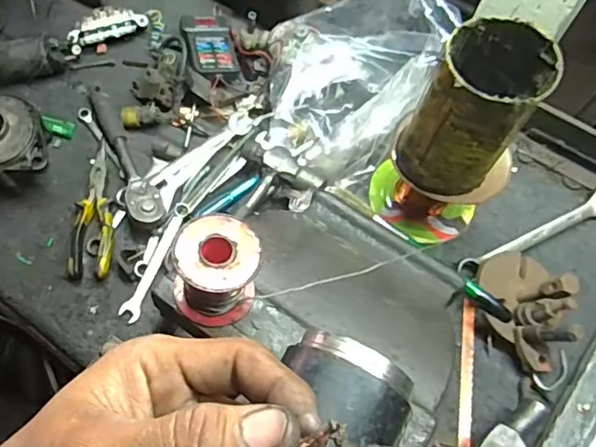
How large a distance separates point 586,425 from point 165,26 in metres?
0.73

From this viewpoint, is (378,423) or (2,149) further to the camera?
(2,149)

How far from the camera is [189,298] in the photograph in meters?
0.37

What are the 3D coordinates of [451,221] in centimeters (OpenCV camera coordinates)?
(14.0, -0.1, 56.6)

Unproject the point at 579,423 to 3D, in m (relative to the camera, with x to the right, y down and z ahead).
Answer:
(0.283, 0.206, 0.618)

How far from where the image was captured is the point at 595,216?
0.77 metres

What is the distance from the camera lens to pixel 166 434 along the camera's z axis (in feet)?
0.55

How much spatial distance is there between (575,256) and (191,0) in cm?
64.3

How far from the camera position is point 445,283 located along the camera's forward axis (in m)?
0.49

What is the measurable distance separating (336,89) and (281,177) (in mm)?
182

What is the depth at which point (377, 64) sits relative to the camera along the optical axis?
2.466 feet

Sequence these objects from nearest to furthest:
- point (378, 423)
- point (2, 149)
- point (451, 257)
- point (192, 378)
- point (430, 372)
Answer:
point (192, 378), point (378, 423), point (430, 372), point (2, 149), point (451, 257)

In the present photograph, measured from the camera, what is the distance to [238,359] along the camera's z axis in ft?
0.68

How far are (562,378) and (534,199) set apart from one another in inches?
9.07

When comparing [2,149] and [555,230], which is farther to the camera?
[555,230]

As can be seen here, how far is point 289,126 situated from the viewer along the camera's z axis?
752 mm

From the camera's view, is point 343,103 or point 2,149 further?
point 343,103

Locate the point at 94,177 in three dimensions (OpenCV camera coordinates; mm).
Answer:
(-262, -59, 708)

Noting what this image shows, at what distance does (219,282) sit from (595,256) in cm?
58.6

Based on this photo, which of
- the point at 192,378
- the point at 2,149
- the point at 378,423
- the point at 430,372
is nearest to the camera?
the point at 192,378

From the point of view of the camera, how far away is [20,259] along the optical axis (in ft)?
2.20

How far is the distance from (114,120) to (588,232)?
2.034 feet

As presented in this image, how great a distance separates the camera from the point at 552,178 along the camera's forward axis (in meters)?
0.80
